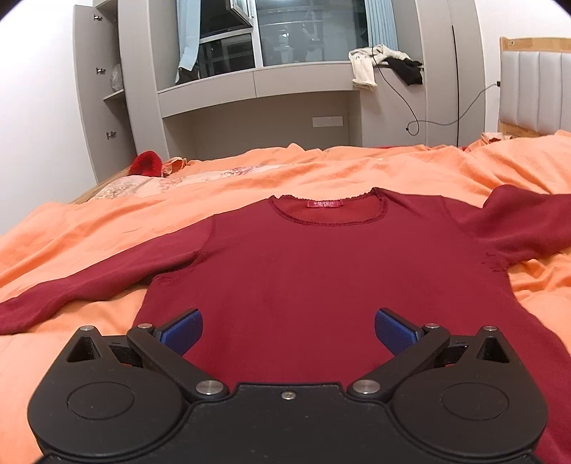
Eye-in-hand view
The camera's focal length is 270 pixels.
Locate an orange bed cover with one point. Return JSON.
=> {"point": [89, 250]}
depth check: the surface at (252, 155) beyond the surface at (206, 268)? Return JSON.
=> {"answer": true}
